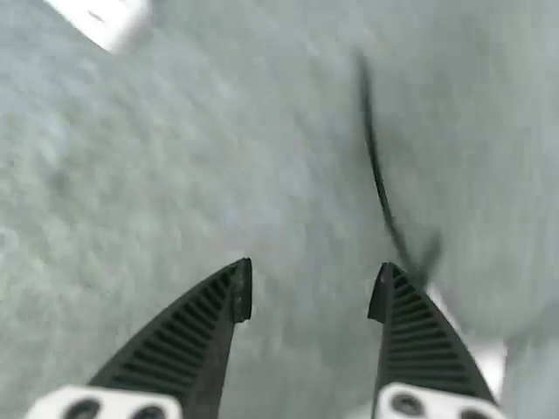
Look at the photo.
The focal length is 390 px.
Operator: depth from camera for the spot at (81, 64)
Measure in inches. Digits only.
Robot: 7.3
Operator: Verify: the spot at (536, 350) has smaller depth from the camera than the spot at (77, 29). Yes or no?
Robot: no
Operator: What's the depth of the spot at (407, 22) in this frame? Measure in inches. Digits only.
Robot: 8.3
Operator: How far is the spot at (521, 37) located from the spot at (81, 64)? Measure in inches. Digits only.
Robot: 9.2
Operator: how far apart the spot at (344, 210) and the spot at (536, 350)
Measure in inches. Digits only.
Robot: 6.4
